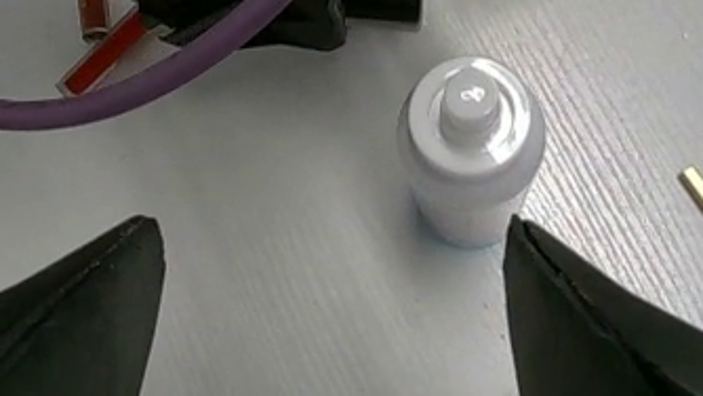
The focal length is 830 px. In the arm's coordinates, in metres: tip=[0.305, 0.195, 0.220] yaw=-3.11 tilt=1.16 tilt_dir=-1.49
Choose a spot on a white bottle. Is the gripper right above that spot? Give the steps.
White bottle: pixel (472, 123)
Where the gripper would land: (400, 318)
Offset right in the picture: about 0.027 m
Offset up in the picture: about 0.039 m
Picture right, in the arm's axes = (cos(yaw), sin(yaw)) = (cos(-3.11), sin(-3.11)) = (-1.000, -0.032)
Picture up, in the arm's axes = (-sin(yaw), cos(yaw)) = (0.032, -1.000)
Move = offset right * picture right + offset up * picture up = 0.027 * (-1.000, -0.032) + 0.039 * (0.032, -1.000) = (-0.026, -0.040) m
New position = tip + move = (0.305, 0.195) + (-0.026, -0.040) = (0.279, 0.155) m
Length of the move = sqrt((-0.026)^2 + (-0.040)^2) = 0.048 m
Lined up (within 0.02 m)? 0.048 >= 0.02, so no
